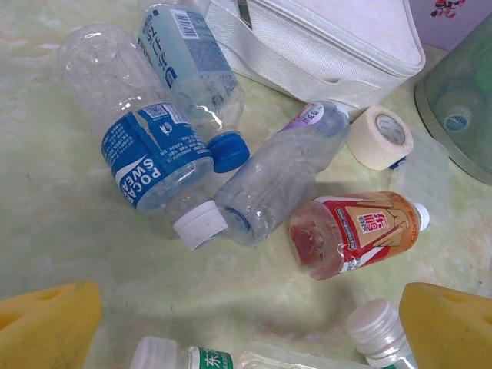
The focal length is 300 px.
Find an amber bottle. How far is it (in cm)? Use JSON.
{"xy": [357, 231], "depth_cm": 21.6}
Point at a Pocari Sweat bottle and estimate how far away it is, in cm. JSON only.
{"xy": [146, 154], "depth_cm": 17.8}
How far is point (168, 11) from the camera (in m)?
0.244
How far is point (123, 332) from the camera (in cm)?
18.2
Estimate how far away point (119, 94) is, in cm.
18.9
